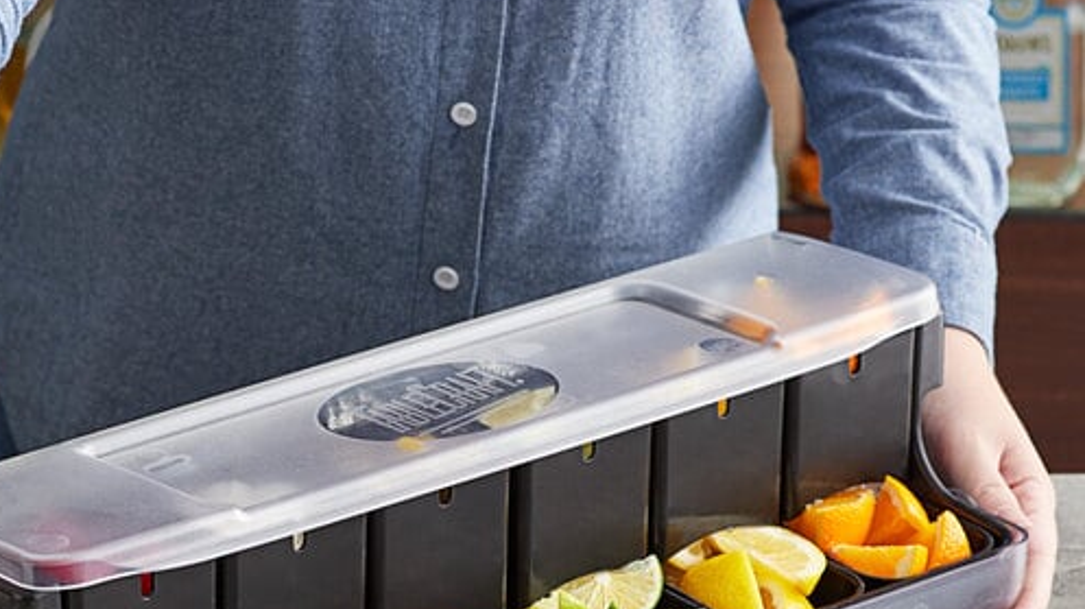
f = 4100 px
point column 149, row 86 z distance from camera = 2.14 metres
camera-to-orange wedge seen at column 883, row 559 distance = 1.92 metres
the clear plastic lid camera distance = 1.83 metres
